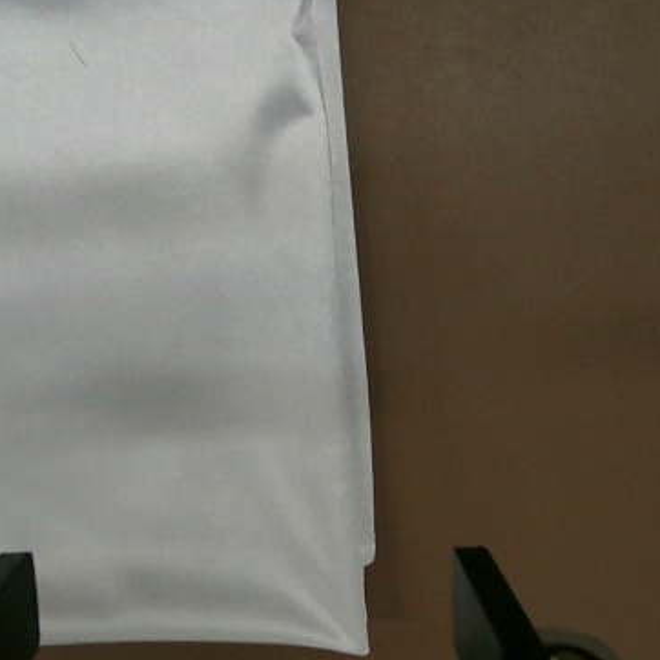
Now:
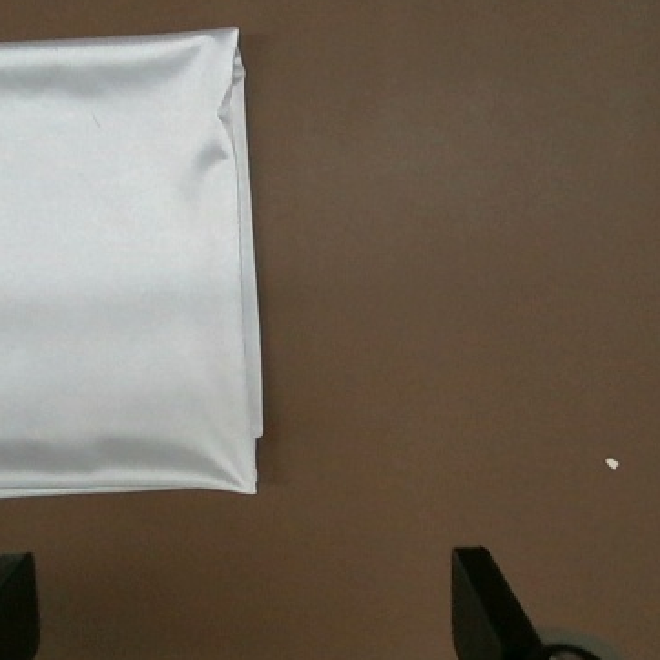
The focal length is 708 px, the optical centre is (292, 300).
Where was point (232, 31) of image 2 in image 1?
out of view
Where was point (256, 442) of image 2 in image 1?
[365, 571]
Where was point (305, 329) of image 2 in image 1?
[445, 393]
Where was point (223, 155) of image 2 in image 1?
[303, 108]
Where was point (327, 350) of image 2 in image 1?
[481, 427]
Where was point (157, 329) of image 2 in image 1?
[201, 400]
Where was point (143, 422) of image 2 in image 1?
[186, 543]
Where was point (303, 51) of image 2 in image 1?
out of view
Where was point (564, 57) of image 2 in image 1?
out of view
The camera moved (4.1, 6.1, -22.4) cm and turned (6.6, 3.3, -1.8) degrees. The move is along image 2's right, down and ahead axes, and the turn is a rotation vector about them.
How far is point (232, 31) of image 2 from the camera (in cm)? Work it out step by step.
In image 1: out of view, so can't triangulate
Estimated depth: about 50.9 cm
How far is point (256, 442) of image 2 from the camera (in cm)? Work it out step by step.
In image 1: (365, 571)
Lens distortion: small
Without the rotation = (365, 571) rotated by (-6.6, -3.3, 1.8) degrees = (316, 670)
Parallax in y = 670 - 442 = 228 px
Pixels from centre = 670 - 300 = 370 px
Depth = (focal length * move down - pixels from centre * move ahead) / parallax = (708 * 6.1 - 370 * (-22.4)) / 228 = (4318.8 - (-8288)) / 228 = 12606.8 / 228 = 55.3 cm
